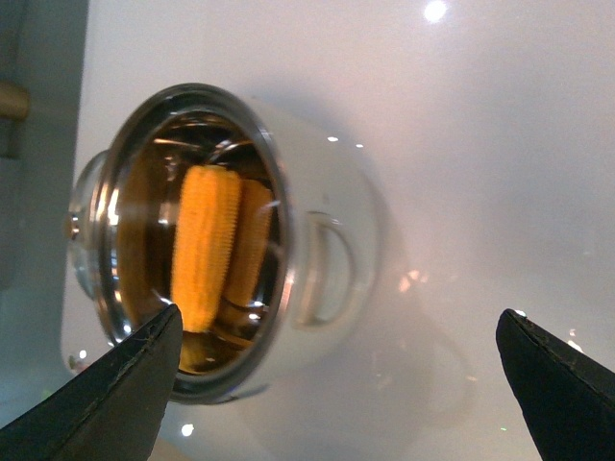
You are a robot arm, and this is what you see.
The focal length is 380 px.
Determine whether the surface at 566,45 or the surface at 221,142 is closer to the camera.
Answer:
The nearer one is the surface at 566,45.
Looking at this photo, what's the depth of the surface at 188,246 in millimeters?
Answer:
The depth is 308 millimetres.
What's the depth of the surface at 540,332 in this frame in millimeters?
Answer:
It's 88 millimetres away.
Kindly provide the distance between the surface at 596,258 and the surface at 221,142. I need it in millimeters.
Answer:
roughly 320 millimetres
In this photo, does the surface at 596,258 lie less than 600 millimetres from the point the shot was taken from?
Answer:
Yes.
